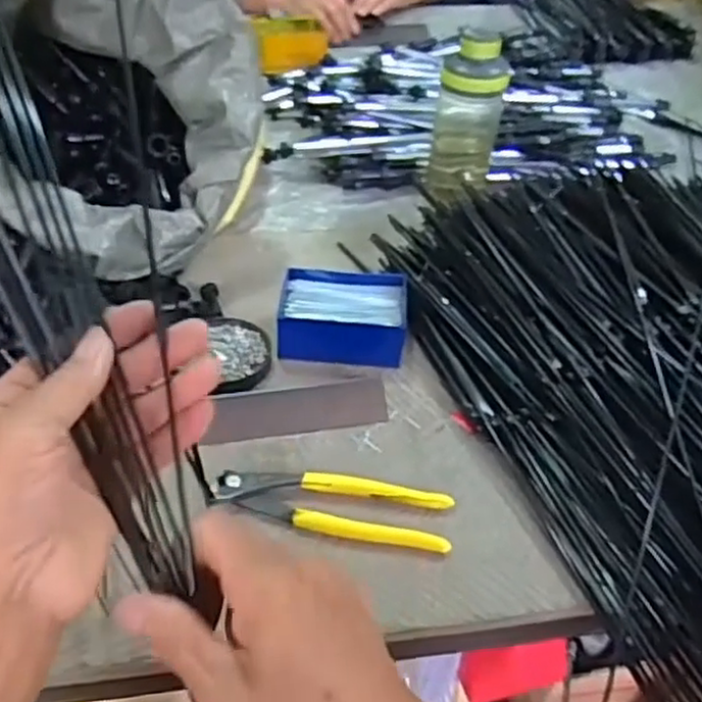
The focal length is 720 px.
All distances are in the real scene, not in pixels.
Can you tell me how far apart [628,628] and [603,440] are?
0.425 feet

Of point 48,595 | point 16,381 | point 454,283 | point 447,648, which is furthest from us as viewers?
point 454,283

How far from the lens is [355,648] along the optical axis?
27.1 centimetres

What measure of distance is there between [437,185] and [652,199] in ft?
0.82

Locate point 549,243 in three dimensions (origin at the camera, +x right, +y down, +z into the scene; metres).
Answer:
(0.173, -0.094, 0.639)

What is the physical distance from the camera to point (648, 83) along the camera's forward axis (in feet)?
4.18

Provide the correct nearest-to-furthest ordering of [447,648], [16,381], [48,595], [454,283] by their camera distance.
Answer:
[48,595] → [16,381] → [447,648] → [454,283]

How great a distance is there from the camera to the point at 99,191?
69.2 centimetres

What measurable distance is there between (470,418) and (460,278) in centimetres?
14.1

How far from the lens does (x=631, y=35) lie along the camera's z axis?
4.303 feet

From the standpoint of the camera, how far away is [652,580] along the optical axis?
454mm

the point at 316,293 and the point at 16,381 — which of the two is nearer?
the point at 16,381

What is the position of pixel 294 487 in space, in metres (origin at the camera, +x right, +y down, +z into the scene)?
(-0.041, 0.098, 0.513)

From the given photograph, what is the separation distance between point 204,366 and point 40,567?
10.2cm

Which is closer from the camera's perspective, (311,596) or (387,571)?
(311,596)

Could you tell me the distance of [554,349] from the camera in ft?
1.87

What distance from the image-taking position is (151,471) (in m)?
0.29

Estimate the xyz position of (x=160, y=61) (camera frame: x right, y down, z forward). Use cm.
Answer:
(-19.2, -29.1, 72.5)

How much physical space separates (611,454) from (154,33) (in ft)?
1.87

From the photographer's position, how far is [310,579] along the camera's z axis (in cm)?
27.3

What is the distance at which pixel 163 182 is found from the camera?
741 mm

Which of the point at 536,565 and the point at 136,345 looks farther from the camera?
the point at 536,565

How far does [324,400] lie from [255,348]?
0.310 feet
